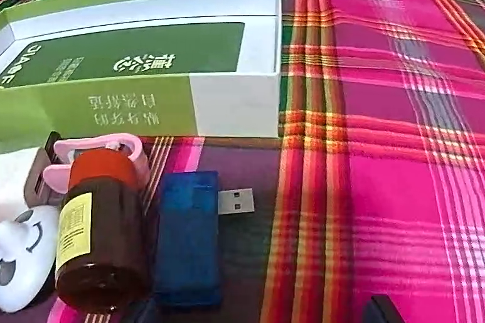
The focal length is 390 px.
<question>Counting pixel columns from the left edge, does the white panda-face gadget come after the middle column?</question>
<answer>No</answer>
<question>Which side of the photo is the white panda-face gadget not on, right or left?</question>
<answer>Right</answer>
